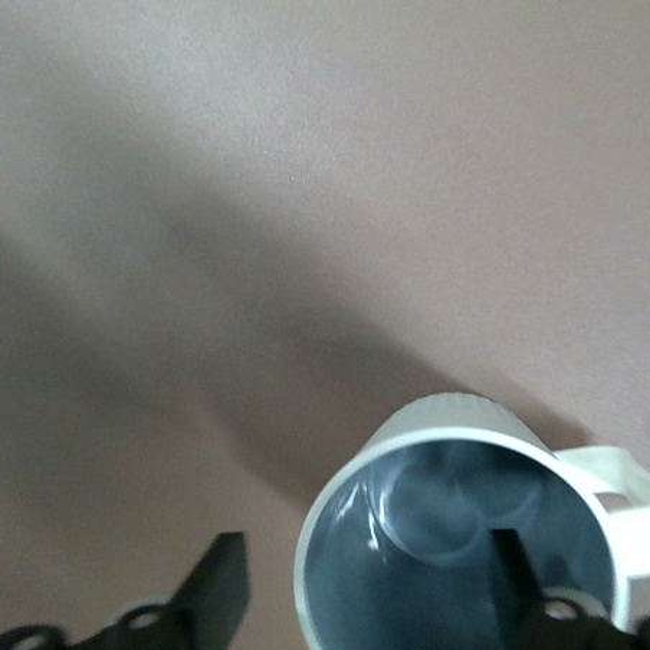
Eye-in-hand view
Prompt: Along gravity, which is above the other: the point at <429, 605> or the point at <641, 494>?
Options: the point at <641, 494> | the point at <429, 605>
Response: the point at <429, 605>

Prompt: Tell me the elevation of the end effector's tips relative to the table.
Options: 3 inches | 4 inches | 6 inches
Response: 3 inches

